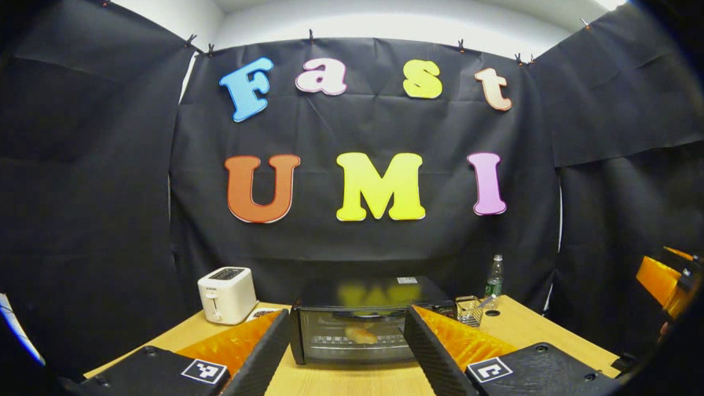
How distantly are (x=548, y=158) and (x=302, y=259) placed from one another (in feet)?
3.957

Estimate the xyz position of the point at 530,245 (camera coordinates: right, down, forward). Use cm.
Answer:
(75.2, 22.1, 84.3)

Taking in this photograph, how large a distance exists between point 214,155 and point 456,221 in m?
0.989

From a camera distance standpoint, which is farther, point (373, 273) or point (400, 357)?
point (373, 273)

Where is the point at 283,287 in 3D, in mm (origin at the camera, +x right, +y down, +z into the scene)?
(-253, 374, 844)

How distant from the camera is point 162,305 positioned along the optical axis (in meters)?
0.691

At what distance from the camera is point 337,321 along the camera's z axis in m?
0.407

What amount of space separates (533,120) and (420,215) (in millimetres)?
855

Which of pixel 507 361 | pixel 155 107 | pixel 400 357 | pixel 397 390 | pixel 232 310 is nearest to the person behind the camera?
pixel 507 361

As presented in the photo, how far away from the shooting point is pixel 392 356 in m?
0.416

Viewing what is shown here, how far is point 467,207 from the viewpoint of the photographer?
894mm

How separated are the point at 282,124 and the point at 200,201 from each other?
47.1 centimetres

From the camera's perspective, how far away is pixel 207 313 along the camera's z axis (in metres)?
0.546

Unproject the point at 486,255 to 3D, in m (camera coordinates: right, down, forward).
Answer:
(0.548, 0.263, 0.890)

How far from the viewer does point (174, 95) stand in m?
0.811

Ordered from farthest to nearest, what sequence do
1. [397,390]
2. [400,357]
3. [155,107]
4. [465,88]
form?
[465,88], [155,107], [400,357], [397,390]

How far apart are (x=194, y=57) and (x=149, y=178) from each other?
2.537 feet

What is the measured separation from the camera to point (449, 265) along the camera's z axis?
87.4cm

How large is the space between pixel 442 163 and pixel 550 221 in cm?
58.5

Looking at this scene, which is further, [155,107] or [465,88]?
[465,88]

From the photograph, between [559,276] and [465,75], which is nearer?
[559,276]

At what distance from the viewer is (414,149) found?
943 mm

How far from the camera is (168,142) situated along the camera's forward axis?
2.669ft
